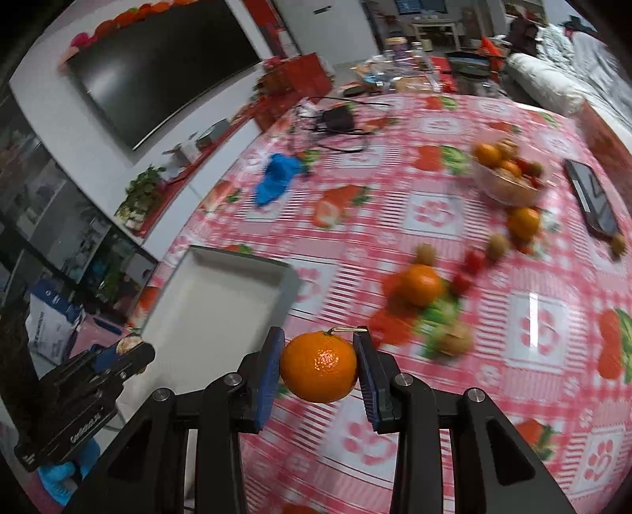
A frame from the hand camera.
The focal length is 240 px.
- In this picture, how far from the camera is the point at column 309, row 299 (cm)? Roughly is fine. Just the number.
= 26
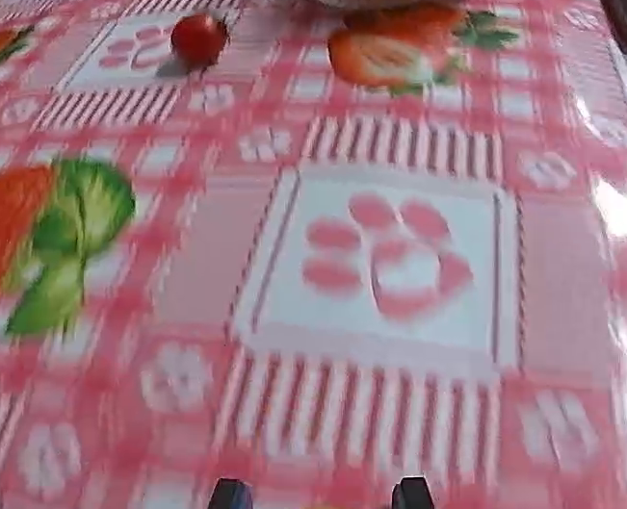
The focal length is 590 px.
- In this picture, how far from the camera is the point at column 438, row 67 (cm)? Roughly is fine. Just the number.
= 23
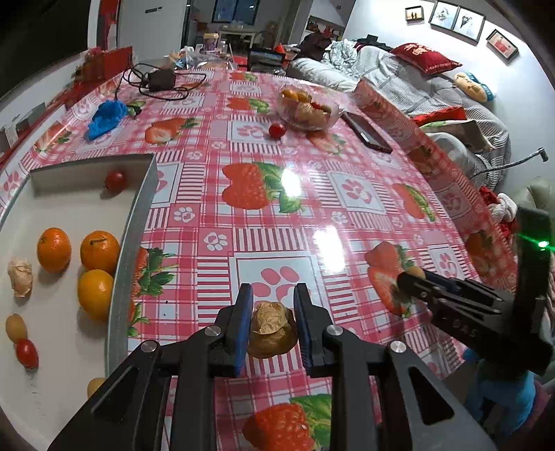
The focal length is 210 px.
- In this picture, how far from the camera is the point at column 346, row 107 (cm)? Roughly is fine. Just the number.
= 51
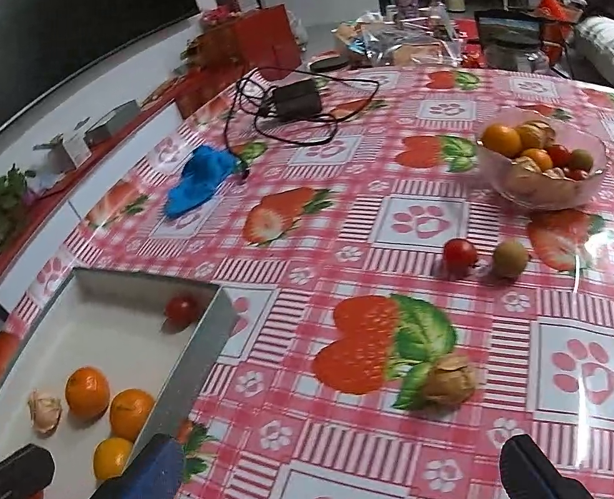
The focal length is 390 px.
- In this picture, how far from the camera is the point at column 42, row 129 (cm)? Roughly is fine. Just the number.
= 159
